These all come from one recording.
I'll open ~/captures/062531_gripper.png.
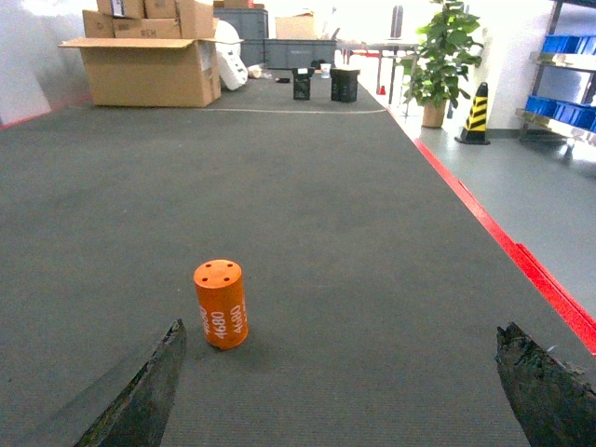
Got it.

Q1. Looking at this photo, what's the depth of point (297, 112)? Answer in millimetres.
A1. Roughly 1439 mm from the viewpoint.

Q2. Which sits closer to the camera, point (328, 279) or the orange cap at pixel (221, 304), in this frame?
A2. That's the orange cap at pixel (221, 304).

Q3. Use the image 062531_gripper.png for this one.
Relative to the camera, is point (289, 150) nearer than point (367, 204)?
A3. No.

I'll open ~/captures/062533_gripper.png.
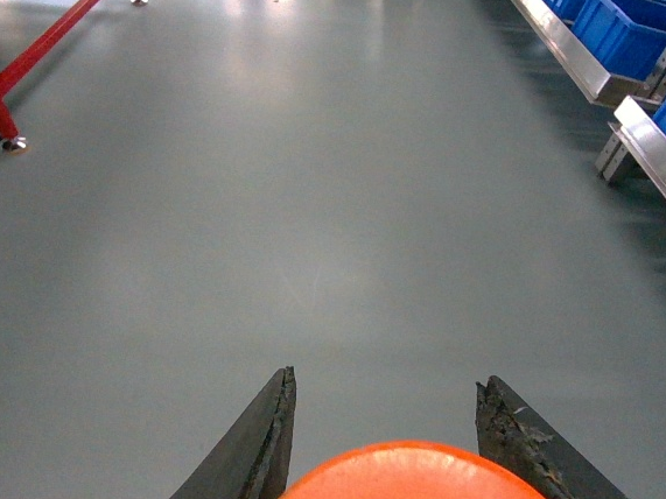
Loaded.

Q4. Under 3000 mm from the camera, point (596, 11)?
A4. Yes.

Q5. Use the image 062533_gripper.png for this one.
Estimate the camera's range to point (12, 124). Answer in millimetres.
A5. The depth is 1591 mm.

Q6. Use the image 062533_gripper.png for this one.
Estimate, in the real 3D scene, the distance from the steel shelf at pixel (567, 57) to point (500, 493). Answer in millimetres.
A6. 2101 mm or so.

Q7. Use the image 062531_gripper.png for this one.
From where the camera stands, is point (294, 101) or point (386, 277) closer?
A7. Point (386, 277) is nearer the lens.

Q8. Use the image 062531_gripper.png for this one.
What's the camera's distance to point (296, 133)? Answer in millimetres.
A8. Close to 1141 mm.

